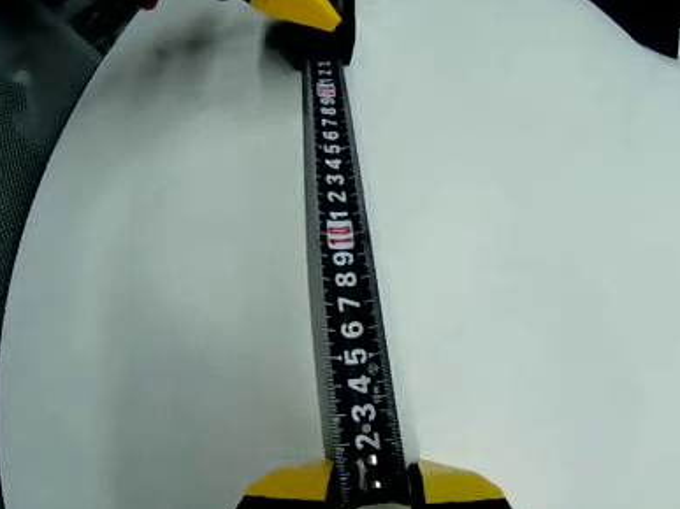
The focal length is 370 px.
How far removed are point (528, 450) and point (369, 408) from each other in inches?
2.65

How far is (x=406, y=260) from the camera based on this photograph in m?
0.157

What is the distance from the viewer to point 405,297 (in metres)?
0.149

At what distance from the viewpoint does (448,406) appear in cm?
12.8

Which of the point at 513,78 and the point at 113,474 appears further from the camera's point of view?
the point at 513,78

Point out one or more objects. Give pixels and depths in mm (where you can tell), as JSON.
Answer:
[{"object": "case", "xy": [343, 30]}, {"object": "blade", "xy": [345, 271], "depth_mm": 139}]

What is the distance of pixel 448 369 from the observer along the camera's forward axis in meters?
0.134

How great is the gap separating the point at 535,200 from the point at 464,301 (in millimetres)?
69

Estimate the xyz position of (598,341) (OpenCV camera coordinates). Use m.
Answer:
(0.115, 0.036, 0.134)

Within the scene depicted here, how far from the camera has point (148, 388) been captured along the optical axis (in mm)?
137

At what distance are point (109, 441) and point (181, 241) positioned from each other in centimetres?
10.0

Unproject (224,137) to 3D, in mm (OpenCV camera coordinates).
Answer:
(-66, -67, 199)

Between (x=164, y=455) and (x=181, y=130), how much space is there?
178 mm

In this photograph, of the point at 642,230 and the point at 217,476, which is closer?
the point at 217,476

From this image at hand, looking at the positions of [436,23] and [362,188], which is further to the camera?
[436,23]

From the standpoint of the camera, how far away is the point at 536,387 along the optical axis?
0.128m

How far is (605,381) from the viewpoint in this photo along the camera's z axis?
12.5cm

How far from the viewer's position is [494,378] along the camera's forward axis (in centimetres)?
13.1
